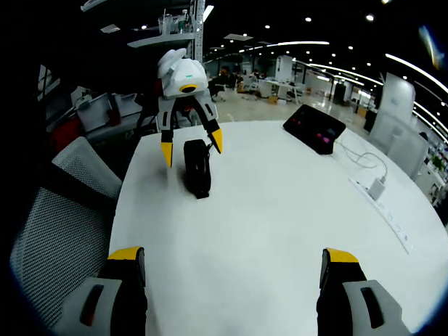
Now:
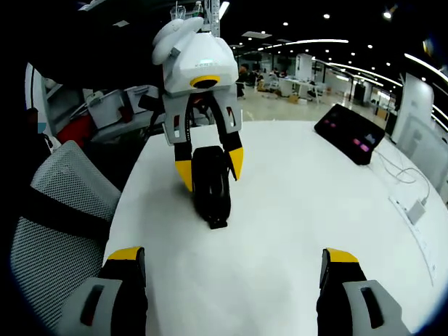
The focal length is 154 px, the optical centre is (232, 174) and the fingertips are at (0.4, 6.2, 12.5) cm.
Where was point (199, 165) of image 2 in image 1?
[187, 152]
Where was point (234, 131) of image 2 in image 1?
[212, 119]
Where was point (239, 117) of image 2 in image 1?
[215, 110]
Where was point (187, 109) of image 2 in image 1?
[173, 108]
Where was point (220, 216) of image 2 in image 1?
[204, 188]
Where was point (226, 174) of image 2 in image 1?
[208, 158]
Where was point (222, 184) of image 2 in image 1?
[205, 164]
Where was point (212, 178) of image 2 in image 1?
[197, 158]
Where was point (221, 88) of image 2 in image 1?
[199, 92]
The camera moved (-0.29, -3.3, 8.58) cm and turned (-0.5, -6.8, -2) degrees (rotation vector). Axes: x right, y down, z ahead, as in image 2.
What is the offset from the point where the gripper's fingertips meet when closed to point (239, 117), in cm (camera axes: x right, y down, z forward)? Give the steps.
In image 1: (215, 110)
Lens distortion: small
Corrected for the turn = (215, 110) rotated by (0.5, 6.8, 2) degrees = (236, 109)
Shift in y = 109 − 117 = -8 px, too small to triangulate
Depth by eye ≈ 18.8 cm
Right of the camera ≈ 0.9 cm
Down from the camera ≈ -7.3 cm
Offset = (right, down, depth) − fingertips = (0.9, -7.3, 18.8) − (0.4, 6.2, 12.5) = (0.5, -13.5, 6.3) cm
Between the fingers? no
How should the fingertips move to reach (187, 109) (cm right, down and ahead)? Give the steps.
In image 1: (173, 108)
Lens distortion: too large to triangulate
Depth by eye ≈ 17.1 cm
Right of the camera ≈ -5.5 cm
Down from the camera ≈ -7.9 cm
Offset = (right, down, depth) − fingertips = (-5.5, -7.9, 17.1) − (0.4, 6.2, 12.5) = (-5.9, -14.1, 4.6) cm
Between the fingers? no
